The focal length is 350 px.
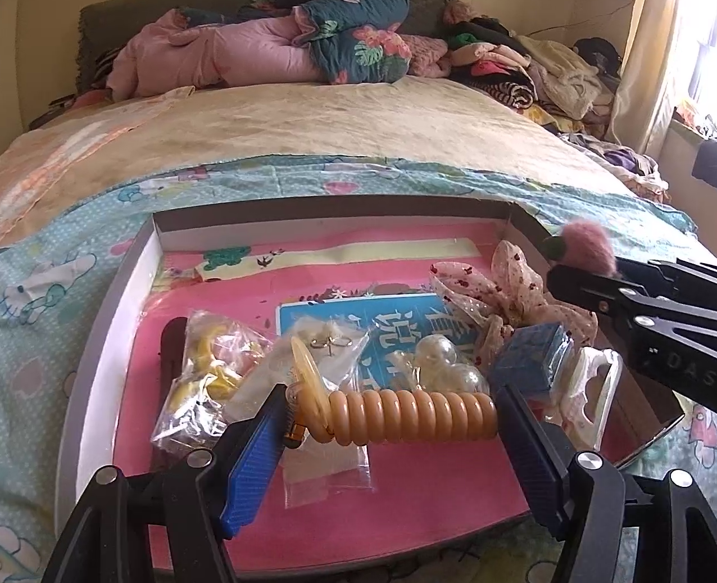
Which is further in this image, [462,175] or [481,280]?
[462,175]

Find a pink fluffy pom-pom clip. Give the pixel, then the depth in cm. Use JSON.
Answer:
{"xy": [587, 242], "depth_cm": 14.0}

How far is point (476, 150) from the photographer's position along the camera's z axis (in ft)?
1.675

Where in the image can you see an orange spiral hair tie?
(410, 416)

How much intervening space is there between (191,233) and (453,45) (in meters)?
1.680

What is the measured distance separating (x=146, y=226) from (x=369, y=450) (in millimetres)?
206

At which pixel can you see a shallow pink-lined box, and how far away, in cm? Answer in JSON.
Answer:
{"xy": [112, 307], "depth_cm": 15.9}

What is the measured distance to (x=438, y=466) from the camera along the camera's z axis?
0.138 m

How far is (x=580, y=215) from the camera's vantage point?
357 mm

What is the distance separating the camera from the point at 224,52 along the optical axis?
81.1cm

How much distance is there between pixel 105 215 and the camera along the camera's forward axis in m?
0.272

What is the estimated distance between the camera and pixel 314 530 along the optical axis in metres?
0.114

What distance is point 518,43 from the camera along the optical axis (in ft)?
4.370

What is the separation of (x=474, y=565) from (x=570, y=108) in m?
1.780

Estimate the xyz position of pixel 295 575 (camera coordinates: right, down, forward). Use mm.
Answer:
(-21, 83, 75)

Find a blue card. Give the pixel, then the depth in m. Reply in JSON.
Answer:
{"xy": [382, 318], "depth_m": 0.202}

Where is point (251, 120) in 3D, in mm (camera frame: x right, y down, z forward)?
(-192, -298, 533)

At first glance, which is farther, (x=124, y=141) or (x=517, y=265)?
(x=124, y=141)

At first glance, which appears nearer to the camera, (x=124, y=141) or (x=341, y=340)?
(x=341, y=340)

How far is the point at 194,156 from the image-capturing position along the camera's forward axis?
0.390 meters

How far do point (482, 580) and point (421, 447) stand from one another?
69mm
